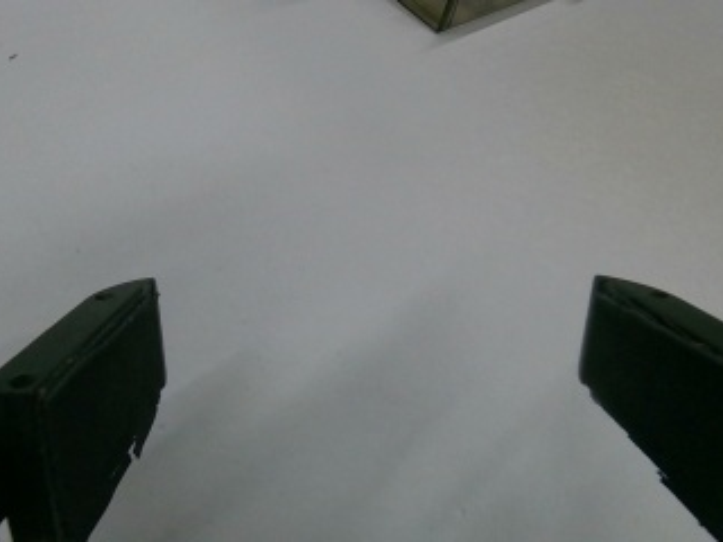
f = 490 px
From the viewpoint of this photo, pixel 283,396 is 12.2cm away.
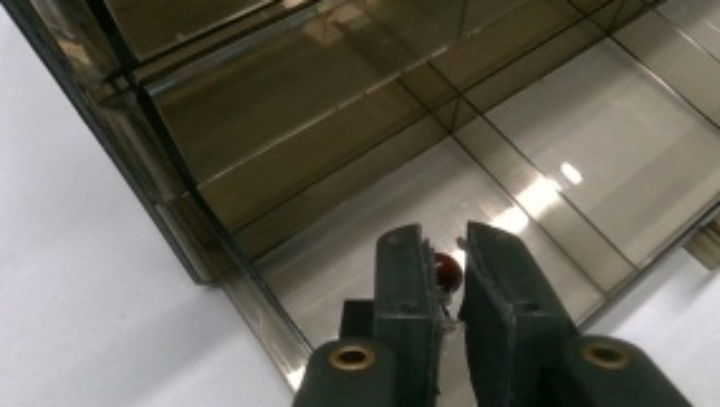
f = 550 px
From the viewpoint of this photo, pixel 218,350 is 13.6cm away.
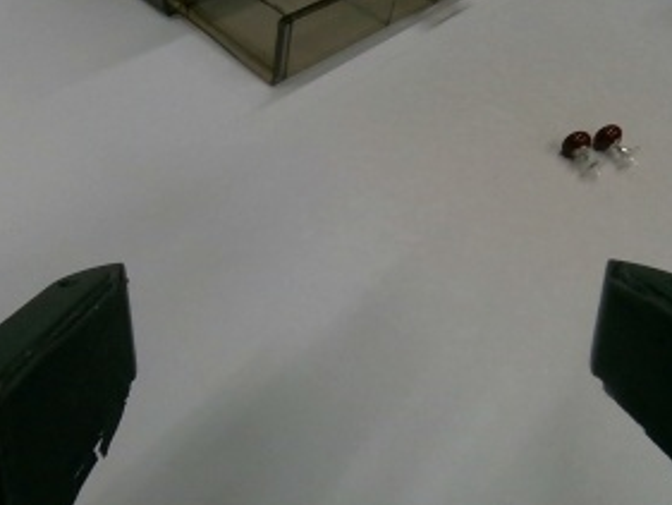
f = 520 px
From the viewpoint of this photo, pixel 142,140 is 18.9cm away.
